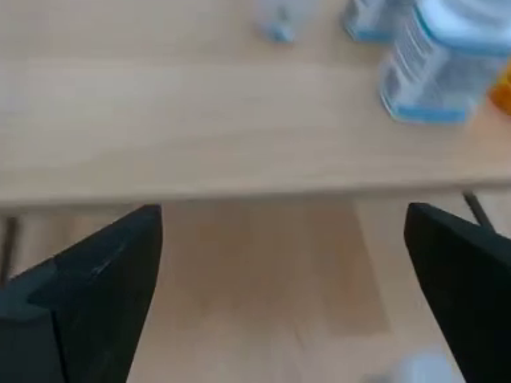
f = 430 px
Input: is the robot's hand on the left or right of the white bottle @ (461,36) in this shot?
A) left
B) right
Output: A)
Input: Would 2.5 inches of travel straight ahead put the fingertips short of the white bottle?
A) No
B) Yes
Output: B)
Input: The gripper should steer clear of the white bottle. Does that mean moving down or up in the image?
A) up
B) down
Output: B)
